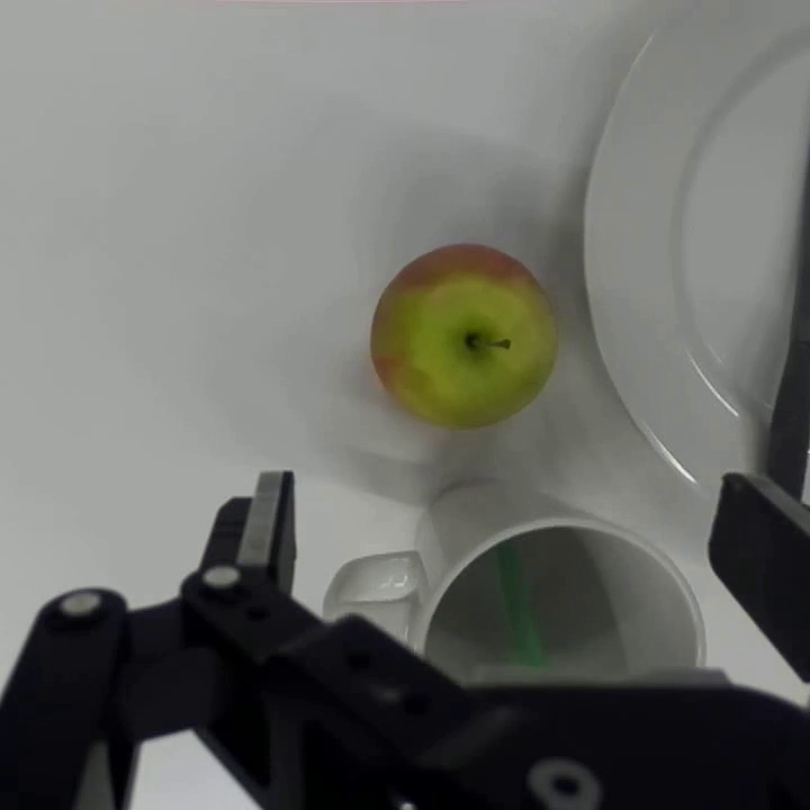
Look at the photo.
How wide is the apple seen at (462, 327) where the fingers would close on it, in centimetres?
6.3cm
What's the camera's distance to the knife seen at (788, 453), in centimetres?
33.7cm
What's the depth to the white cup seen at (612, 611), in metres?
0.283m
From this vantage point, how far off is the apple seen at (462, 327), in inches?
10.8in
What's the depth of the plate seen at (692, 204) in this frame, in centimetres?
32.7cm
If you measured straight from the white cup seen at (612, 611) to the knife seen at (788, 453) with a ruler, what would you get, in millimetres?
116mm
